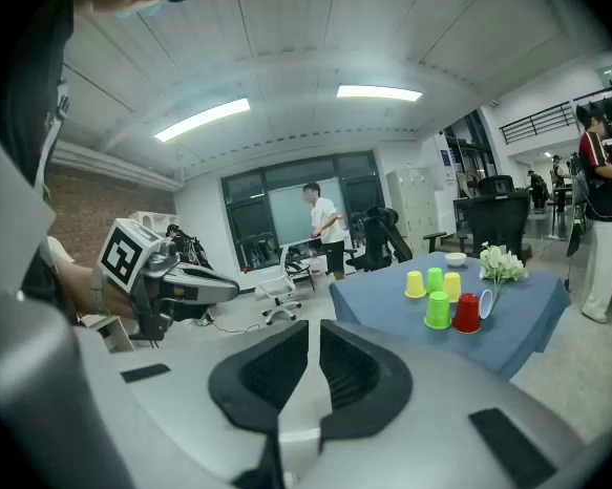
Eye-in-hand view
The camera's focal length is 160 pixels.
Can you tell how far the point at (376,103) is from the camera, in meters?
2.03 meters
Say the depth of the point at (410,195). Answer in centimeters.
278 centimeters
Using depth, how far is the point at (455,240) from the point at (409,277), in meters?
3.61 meters
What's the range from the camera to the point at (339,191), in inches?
139 inches
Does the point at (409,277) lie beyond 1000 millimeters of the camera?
nope
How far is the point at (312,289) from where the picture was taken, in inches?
109 inches
